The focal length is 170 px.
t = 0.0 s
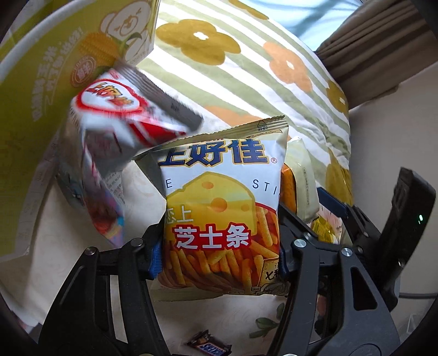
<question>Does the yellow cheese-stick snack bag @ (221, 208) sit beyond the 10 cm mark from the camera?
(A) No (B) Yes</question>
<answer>(A)</answer>
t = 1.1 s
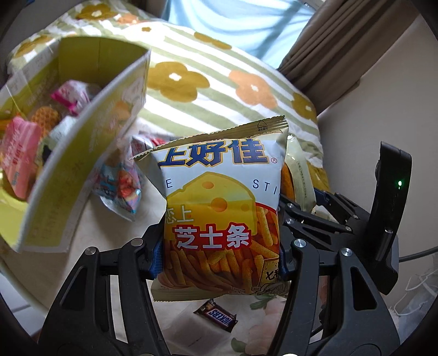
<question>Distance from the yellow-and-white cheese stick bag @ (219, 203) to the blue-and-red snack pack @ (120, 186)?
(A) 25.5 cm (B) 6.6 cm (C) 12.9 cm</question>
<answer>(C)</answer>
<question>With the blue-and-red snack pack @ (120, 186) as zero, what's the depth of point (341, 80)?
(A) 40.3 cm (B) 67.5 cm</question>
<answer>(B)</answer>
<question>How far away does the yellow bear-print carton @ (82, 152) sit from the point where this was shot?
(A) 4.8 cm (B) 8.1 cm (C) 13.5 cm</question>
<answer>(C)</answer>
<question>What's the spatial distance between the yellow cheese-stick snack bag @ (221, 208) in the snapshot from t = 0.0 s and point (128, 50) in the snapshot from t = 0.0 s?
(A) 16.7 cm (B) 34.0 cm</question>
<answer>(A)</answer>
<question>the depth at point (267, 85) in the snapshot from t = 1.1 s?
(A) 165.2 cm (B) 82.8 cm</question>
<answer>(B)</answer>
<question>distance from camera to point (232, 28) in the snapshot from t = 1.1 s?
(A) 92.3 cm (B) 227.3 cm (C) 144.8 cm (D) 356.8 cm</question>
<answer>(A)</answer>
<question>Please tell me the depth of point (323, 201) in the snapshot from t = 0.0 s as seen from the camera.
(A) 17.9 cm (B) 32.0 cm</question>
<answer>(A)</answer>
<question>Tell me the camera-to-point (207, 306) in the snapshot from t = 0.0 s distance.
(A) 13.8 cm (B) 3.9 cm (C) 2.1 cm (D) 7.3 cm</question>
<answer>(A)</answer>
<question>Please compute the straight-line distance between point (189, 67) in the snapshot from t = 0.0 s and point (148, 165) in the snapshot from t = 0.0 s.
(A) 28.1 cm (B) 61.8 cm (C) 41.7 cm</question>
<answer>(C)</answer>
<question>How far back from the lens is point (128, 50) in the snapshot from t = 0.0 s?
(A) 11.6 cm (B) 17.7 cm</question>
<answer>(A)</answer>
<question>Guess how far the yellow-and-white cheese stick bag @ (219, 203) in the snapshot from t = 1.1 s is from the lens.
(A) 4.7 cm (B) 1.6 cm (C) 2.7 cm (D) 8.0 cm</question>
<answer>(D)</answer>
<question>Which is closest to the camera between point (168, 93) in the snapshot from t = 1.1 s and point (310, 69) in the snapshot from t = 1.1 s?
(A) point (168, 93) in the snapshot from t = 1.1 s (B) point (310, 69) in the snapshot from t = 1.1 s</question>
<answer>(A)</answer>
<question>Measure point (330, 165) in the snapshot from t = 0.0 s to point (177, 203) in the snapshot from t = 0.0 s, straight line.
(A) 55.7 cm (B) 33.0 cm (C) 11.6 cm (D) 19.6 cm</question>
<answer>(A)</answer>
